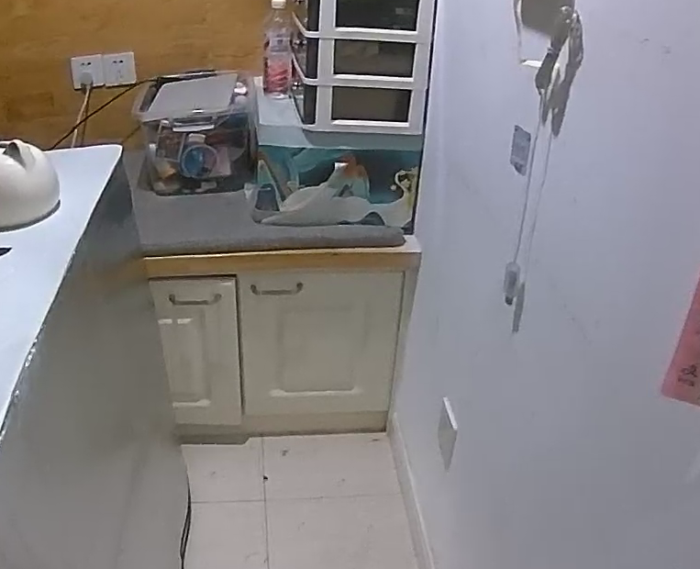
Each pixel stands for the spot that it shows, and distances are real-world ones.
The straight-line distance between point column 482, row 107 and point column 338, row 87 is 0.4 m.
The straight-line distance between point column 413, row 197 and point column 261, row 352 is 0.5 m.
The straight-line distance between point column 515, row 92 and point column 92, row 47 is 1.2 m.
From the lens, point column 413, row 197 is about 1.4 m away.
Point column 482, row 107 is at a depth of 1.0 m.
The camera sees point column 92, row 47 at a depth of 1.6 m.
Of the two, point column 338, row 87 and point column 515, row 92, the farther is point column 338, row 87.
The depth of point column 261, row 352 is 1.5 m.
